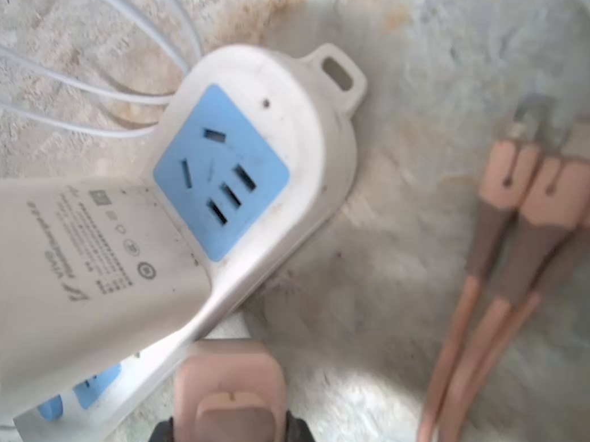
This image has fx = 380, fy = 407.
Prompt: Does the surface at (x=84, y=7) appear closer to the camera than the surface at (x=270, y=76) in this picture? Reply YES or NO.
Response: NO.

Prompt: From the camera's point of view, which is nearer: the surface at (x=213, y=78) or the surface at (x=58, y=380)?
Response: The surface at (x=58, y=380).

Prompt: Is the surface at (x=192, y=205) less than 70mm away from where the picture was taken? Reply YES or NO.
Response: NO.

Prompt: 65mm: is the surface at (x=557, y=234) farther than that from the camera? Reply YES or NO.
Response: YES.

